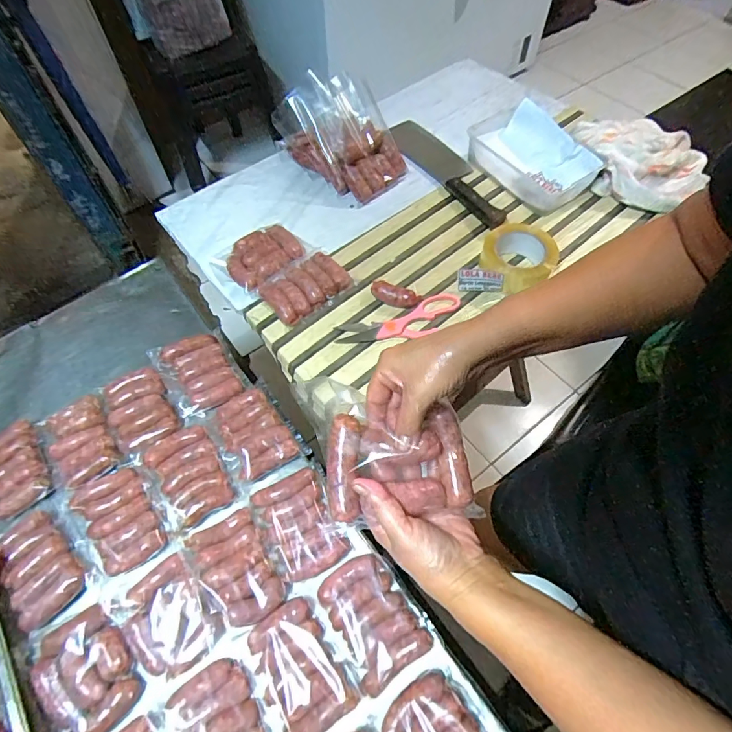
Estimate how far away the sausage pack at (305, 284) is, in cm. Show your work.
Edges: (272, 309), (339, 264)
Real span ≈ 13.0 cm
Span in the image = √((339 - 272)² + (309 - 264)²) = 81 px
Focal length ≈ 440 px
Distance = focal length · real span / span in the image = 440 · 13.0 / 81 = 70.6 cm
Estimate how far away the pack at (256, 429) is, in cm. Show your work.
Edges: (230, 399), (274, 470)
Real span ≈ 12.2 cm
Span in the image = √((274 - 230)² + (470 - 399)²) = 84 px
Distance = focal length · real span / span in the image = 440 · 12.2 / 84 = 63.9 cm
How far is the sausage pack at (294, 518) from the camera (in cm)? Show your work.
Edges: (278, 481), (320, 574)
Real span ≈ 13.6 cm
Span in the image = √((320 - 278)² + (574 - 481)²) = 102 px
Distance = focal length · real span / span in the image = 440 · 13.6 / 102 = 58.7 cm
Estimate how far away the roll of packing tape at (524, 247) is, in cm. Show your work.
Edges: (479, 259), (559, 259)
Real span ≈ 12.9 cm
Span in the image = 559 - 479 = 80 px
Distance = focal length · real span / span in the image = 440 · 12.9 / 80 = 71.0 cm
